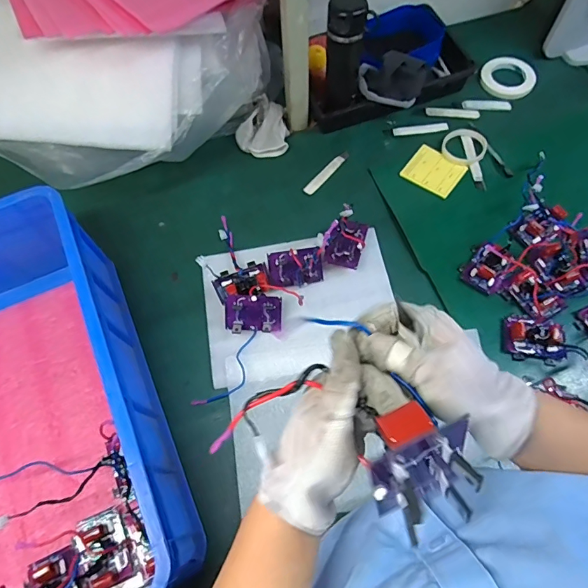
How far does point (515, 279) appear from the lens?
0.770 m

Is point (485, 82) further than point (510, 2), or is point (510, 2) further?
point (510, 2)

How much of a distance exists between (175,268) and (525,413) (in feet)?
2.275

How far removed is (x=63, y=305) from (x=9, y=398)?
0.179 meters

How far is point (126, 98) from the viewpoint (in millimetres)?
713

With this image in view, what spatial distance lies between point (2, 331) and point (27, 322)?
0.149 ft

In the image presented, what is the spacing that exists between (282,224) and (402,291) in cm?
27.9

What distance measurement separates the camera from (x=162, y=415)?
70.2 centimetres

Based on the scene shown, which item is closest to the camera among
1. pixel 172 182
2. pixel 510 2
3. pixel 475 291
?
pixel 475 291

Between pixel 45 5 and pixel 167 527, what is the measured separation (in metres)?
0.767

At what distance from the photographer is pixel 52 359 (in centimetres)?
74.7

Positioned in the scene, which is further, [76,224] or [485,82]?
[485,82]

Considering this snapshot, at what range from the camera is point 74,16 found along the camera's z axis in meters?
0.642

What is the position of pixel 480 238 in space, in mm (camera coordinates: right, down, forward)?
(354, -105, 811)

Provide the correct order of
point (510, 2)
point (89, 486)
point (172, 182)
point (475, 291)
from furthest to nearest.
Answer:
point (510, 2) > point (172, 182) > point (475, 291) > point (89, 486)

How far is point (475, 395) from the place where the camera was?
0.271m

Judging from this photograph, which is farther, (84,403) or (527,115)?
(527,115)

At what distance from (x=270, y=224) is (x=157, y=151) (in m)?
0.261

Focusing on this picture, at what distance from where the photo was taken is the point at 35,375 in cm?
73.9

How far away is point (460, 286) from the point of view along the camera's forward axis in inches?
30.55

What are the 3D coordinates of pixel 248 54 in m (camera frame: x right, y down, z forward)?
(-0.085, -0.447, 0.795)

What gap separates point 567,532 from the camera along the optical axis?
0.786 ft

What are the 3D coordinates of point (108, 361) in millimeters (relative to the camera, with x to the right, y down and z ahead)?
(-240, 87, 551)
